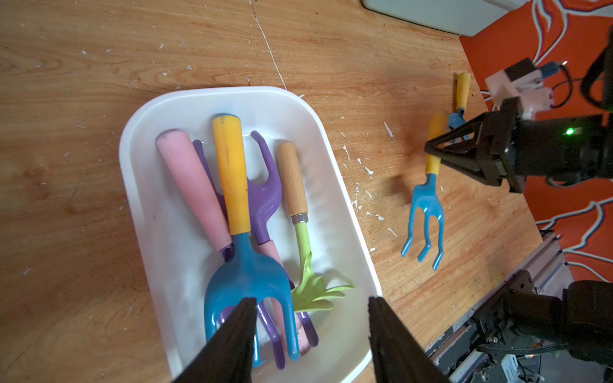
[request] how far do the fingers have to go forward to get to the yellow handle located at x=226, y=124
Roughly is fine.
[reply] Approximately 0.13 meters.
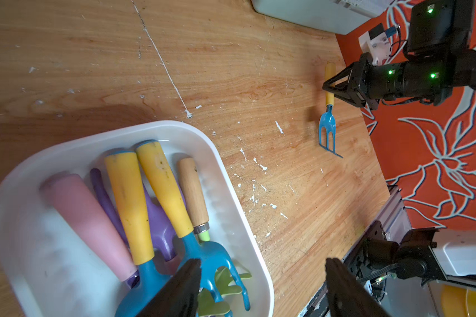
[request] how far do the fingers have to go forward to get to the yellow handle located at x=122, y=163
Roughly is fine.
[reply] Approximately 0.09 meters.
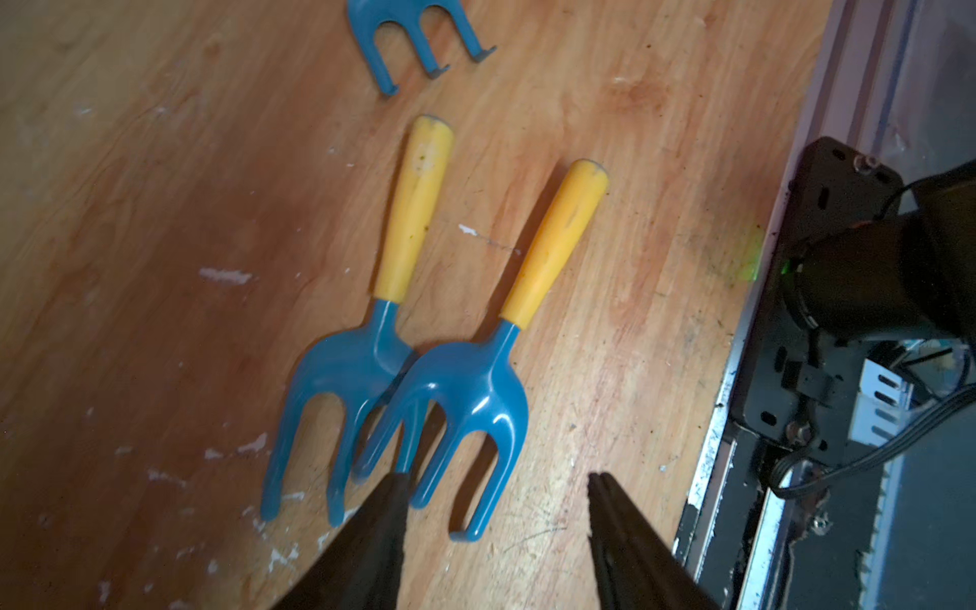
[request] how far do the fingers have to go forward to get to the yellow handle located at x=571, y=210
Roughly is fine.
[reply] Approximately 0.13 meters.
